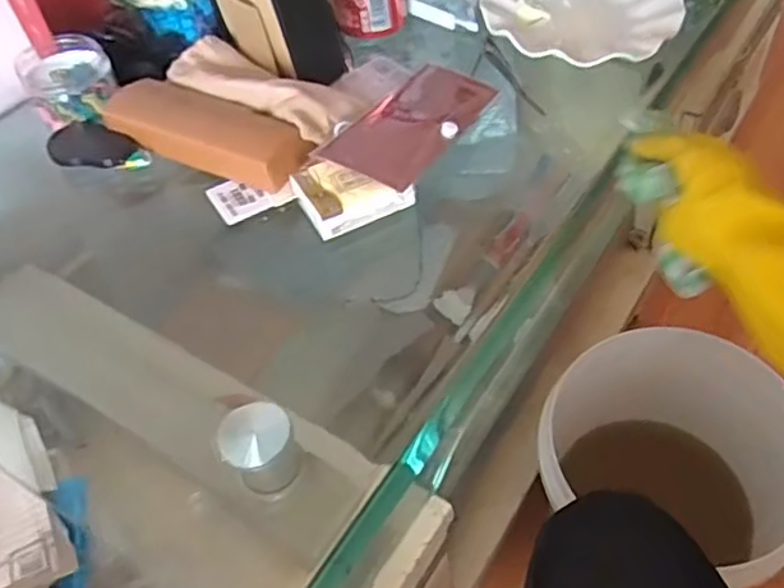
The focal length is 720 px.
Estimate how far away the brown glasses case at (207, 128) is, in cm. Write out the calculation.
Opposite edges: (108, 101), (302, 165)
Physical size ≈ 15.9 cm
Size in the image = √((302 - 108)² + (165 - 101)²) = 204 px
Depth = focal length · physical size / size in the image = 720 · 15.9 / 204 = 56.1 cm
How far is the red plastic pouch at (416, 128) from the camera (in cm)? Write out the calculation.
Opposite edges: (315, 155), (497, 91)
Physical size ≈ 14.8 cm
Size in the image = √((497 - 315)² + (155 - 91)²) = 193 px
Depth = focal length · physical size / size in the image = 720 · 14.8 / 193 = 55.2 cm
